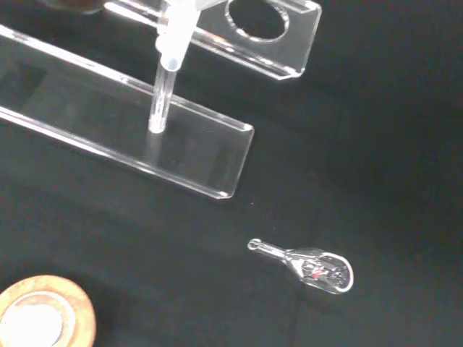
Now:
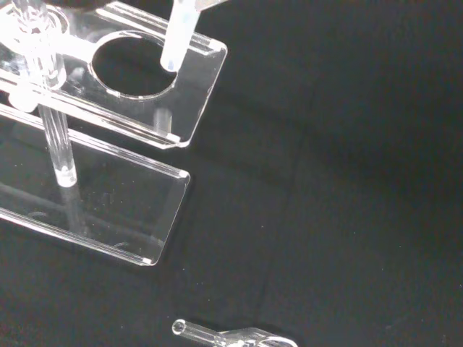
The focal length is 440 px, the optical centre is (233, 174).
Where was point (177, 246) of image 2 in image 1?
[245, 184]
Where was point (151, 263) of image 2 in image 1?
[227, 196]
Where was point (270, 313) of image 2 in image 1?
[323, 239]
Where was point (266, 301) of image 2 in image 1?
[319, 230]
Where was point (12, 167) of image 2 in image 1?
[110, 115]
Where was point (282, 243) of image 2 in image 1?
[330, 186]
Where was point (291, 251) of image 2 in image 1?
[337, 193]
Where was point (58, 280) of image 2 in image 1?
[155, 205]
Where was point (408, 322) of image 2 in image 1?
[434, 252]
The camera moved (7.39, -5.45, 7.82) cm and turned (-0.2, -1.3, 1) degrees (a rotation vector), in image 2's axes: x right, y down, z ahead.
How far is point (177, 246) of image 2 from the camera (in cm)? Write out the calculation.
Match in image 1: (245, 184)
Lens distortion: small
Without the rotation = (245, 184) rotated by (0.2, 1.3, -1) degrees = (255, 182)
Shift in x = 255 - 177 = 78 px
Pixels from centre = 255 - 233 = 22 px
Depth = (focal length * move right - pixels from centre * move ahead) / shift = (440 * 7.39 - 22 * 7.82) / 78 = (3251.6 - 172.04) / 78 = 3079.56 / 78 = 39.5 cm
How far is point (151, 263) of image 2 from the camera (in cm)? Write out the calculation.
Match in image 1: (227, 196)
Lens distortion: small
Without the rotation = (227, 196) rotated by (0.2, 1.3, -1) degrees = (237, 194)
Shift in x = 237 - 151 = 86 px
Pixels from centre = 237 - 233 = 4 px
Depth = (focal length * move right - pixels from centre * move ahead) / shift = (440 * 7.39 - 4 * 7.82) / 86 = (3251.6 - 31.28) / 86 = 3220.32 / 86 = 37.4 cm
